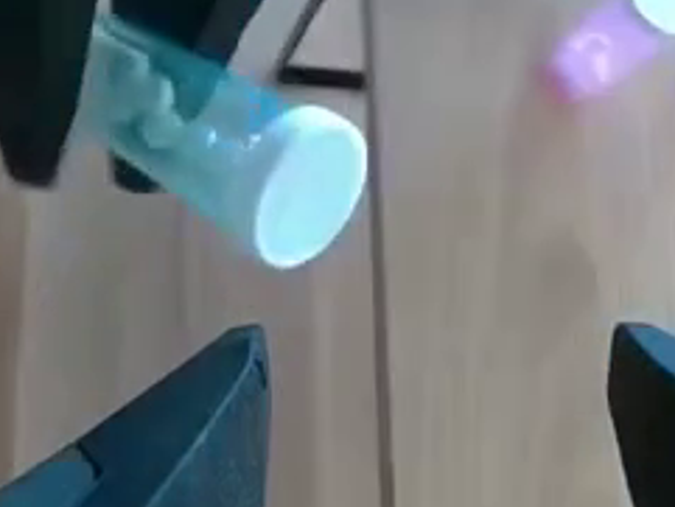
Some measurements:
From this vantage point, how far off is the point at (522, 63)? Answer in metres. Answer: Estimated at 0.333 metres.
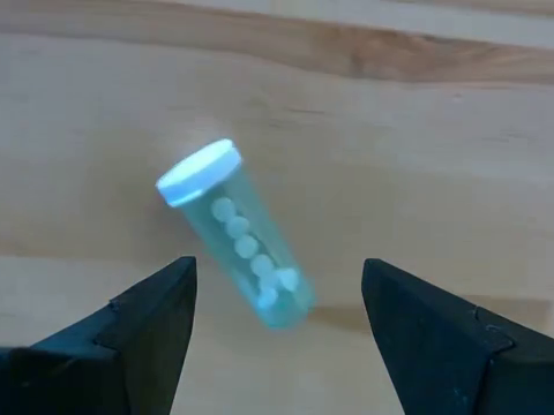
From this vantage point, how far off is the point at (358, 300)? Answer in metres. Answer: Estimated at 0.154 metres.
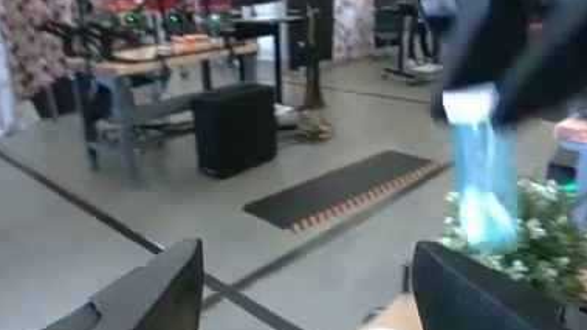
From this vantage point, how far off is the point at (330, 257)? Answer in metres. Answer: Estimated at 2.420 metres.
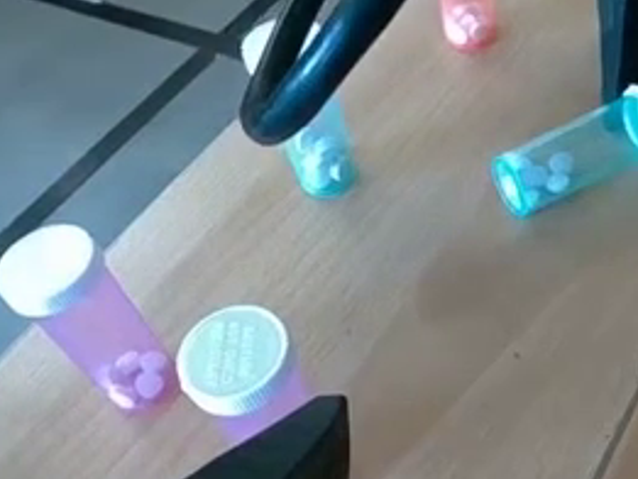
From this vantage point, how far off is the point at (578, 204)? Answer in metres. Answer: Estimated at 0.267 metres.
